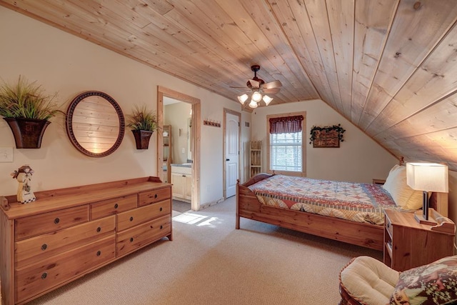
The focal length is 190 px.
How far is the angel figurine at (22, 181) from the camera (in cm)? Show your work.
Edges: (20, 166), (29, 202)
Physical span ≈ 34.0 cm
Apparent span = √((29 − 20)² + (202 − 166)²) = 37 px
Distance from the camera = focal length × physical span / apparent span = 190 × 34.0 / 37 = 174.6 cm
